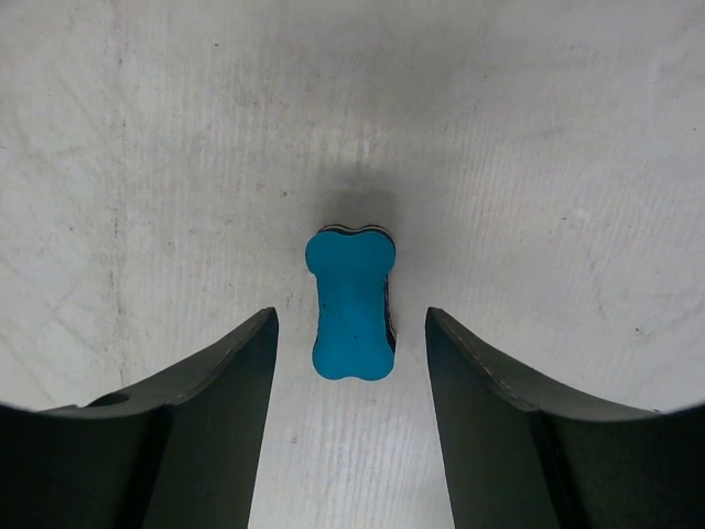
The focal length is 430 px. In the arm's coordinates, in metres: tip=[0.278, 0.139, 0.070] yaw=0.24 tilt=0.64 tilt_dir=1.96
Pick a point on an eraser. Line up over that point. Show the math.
Eraser: pixel (353, 304)
Where the gripper would land: (362, 285)
Error right in the picture ≈ -0.003 m
Error up in the picture ≈ -0.009 m
Picture right, in the arm's axes = (cos(yaw), sin(yaw)) = (cos(0.24), sin(0.24)) = (0.971, 0.238)
Picture up, in the arm's axes = (-sin(yaw), cos(yaw)) = (-0.238, 0.971)
Move = error right × picture right + error up × picture up = -0.003 × (0.971, 0.238) + (-0.009) × (-0.238, 0.971) = (-0.001, -0.009) m
Goal = tip + move = (0.278, 0.139) + (-0.001, -0.009) = (0.277, 0.130) m
Length of the move = √((-0.001)² + (-0.009)²) = 0.009 m
Lined up before moving (within 0.02 m)? 0.009 < 0.02, so yes
